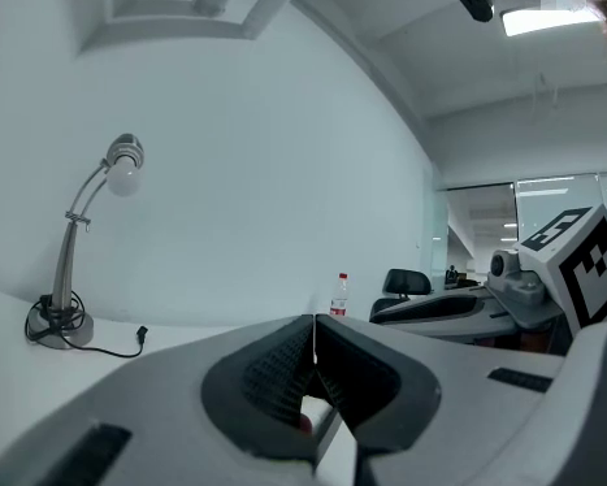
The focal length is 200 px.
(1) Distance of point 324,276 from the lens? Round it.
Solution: About 89 cm
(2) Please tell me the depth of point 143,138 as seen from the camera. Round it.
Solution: About 43 cm
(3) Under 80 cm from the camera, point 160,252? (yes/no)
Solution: Yes
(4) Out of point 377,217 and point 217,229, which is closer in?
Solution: Point 217,229
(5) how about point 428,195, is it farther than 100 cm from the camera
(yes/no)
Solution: Yes
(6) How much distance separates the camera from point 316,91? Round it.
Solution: About 81 cm
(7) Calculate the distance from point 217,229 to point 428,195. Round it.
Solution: About 206 cm
